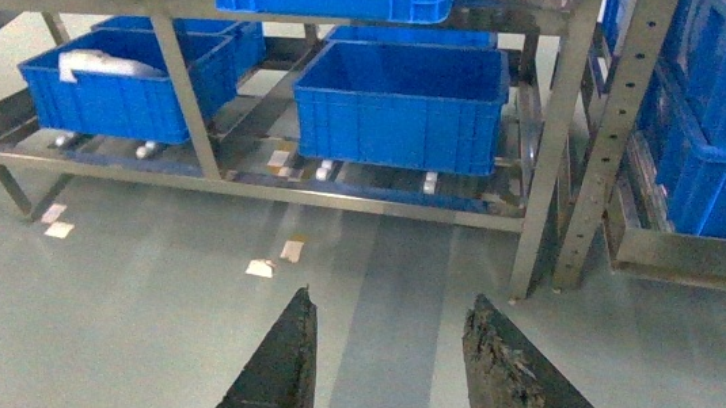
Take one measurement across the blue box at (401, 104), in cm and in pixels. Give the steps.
Real span ≈ 41.0 cm
Endpoints: (295, 95), (499, 114)
Span in pixels = √((499 − 295)² + (114 − 95)²) = 205 px
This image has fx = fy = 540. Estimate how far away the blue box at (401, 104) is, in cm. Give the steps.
Distance = focal length × real span / span in pixels = 540 × 41.0 / 205 = 108.0 cm
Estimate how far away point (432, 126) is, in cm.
108.7
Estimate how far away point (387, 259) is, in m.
1.327
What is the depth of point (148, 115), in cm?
126.2
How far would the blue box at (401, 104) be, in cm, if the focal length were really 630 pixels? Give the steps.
Distance = focal length × real span / span in pixels = 630 × 41.0 / 205 = 126.0 cm
